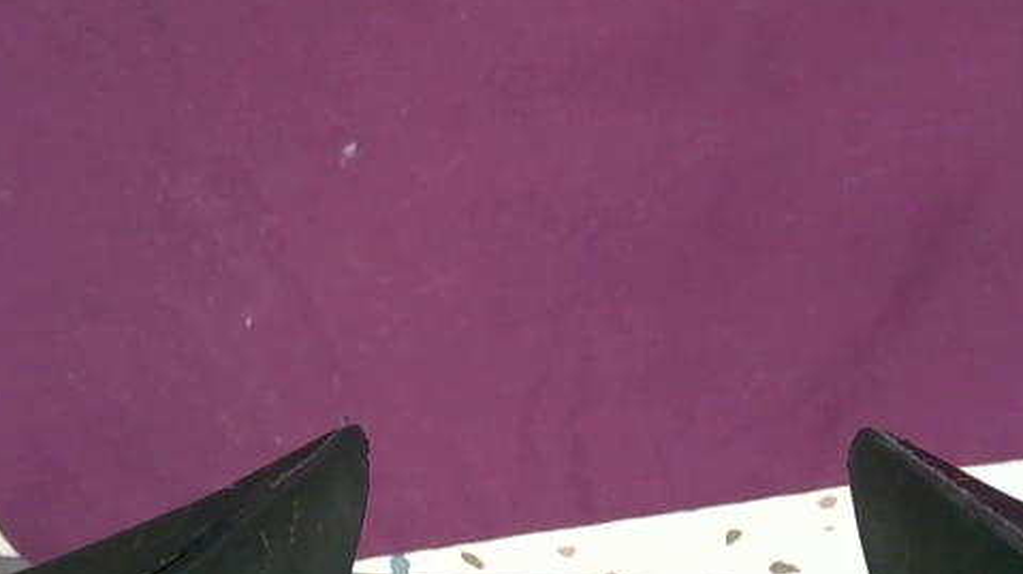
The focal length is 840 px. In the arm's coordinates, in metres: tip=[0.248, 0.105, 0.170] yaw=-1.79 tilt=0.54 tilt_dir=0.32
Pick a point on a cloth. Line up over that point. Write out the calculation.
Cloth: at (614, 161)
Spot straight below the gripper: (749, 215)
Error right in the picture ≈ -0.049 m
Error up in the picture ≈ 0.016 m
Picture right, in the arm's axes = (cos(yaw), sin(yaw)) = (cos(-1.79), sin(-1.79)) = (-0.217, -0.976)
Picture up, in the arm's axes = (-sin(yaw), cos(yaw)) = (0.976, -0.217)
Move = error right × picture right + error up × picture up = -0.049 × (-0.217, -0.976) + 0.016 × (0.976, -0.217) = (0.026, 0.044) m
Goal = tip + move = (0.248, 0.105) + (0.026, 0.044) = (0.274, 0.149) m
Length of the move = √(0.026² + 0.044²) = 0.051 m
Lined up before the move (within 0.02 m)? 0.051 ≥ 0.02, so no
